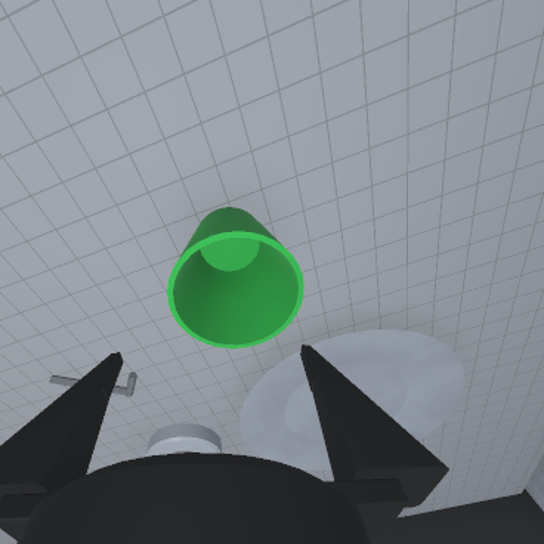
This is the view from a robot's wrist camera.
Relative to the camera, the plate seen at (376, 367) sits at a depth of 31 cm.
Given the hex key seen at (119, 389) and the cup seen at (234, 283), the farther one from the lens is the hex key.
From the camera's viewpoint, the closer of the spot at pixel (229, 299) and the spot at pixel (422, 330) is the spot at pixel (229, 299).
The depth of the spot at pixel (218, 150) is 19 cm.
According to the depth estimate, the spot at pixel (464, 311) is 29 cm from the camera.
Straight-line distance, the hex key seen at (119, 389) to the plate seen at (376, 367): 26 cm.
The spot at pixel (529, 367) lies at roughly 35 cm from the camera.
